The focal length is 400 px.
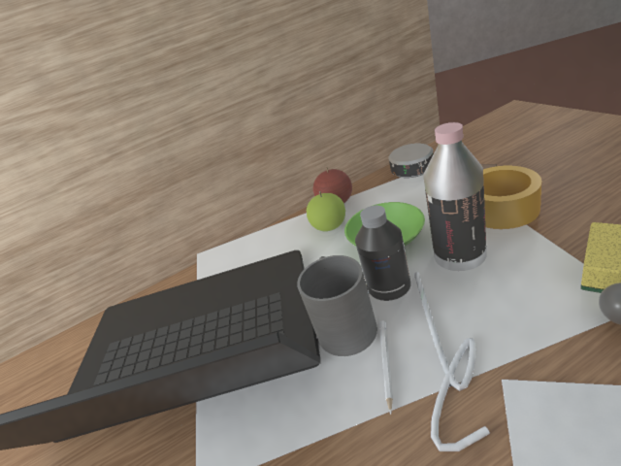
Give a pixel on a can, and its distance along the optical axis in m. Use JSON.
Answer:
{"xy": [410, 160], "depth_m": 0.747}

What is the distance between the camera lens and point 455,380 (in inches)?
15.84

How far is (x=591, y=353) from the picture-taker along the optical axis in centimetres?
39.2

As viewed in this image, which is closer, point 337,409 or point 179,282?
point 337,409

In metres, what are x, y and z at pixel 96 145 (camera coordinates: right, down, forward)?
(-0.442, -0.182, 0.827)

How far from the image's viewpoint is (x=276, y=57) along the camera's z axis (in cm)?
91.9

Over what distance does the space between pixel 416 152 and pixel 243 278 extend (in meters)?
0.406

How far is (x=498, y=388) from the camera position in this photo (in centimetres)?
38.9

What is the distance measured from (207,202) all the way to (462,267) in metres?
0.654

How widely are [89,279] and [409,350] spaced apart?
30.98 inches

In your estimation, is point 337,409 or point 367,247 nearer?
point 337,409

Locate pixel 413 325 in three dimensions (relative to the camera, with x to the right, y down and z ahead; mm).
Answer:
(124, 111, 479)

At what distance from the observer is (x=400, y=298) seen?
0.520 meters

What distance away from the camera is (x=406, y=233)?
2.042 feet

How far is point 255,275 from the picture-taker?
628 mm

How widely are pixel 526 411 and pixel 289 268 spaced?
0.359m

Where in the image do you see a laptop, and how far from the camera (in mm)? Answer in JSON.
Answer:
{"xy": [175, 338], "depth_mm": 558}

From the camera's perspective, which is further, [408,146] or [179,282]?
[408,146]

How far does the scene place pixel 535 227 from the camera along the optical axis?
0.560 meters
